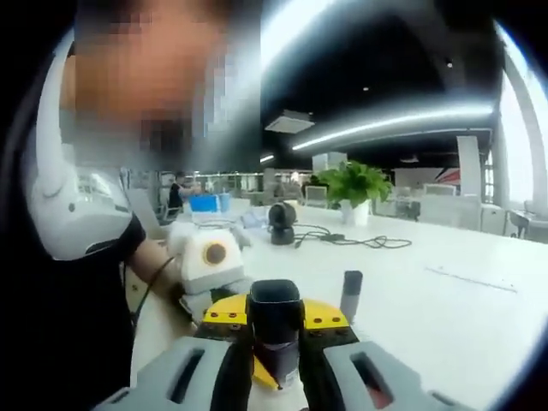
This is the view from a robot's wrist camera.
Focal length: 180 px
Tell me if the spot at pixel (380, 74) is farther away than the spot at pixel (396, 117).
No.
Length of the straight line joining the spot at pixel (161, 325) and the spot at pixel (380, 74)? Answer in a sentence.
The distance separating the spot at pixel (161, 325) and the spot at pixel (380, 74) is roughly 3221 millimeters.
From the camera's point of view, which is nearer: the spot at pixel (422, 262) or the spot at pixel (422, 283)? Answer in a sentence.
Of the spot at pixel (422, 262) and the spot at pixel (422, 283), the one in front from the camera's view is the spot at pixel (422, 283).
